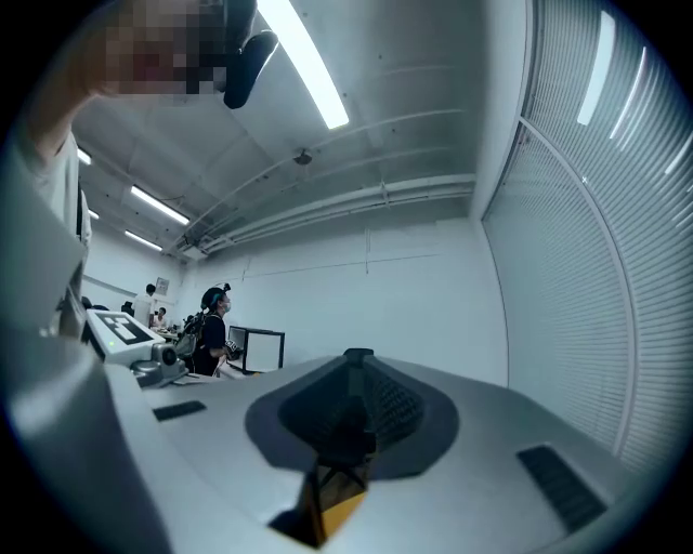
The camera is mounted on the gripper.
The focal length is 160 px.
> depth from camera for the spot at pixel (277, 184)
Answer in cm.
264 cm.
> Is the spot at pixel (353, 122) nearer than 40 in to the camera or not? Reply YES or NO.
NO.
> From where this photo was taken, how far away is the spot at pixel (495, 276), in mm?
1236 mm.
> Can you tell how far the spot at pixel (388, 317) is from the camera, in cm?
173 cm.
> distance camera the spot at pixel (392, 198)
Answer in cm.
173 cm.
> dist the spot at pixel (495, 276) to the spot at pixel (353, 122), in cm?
236 cm.
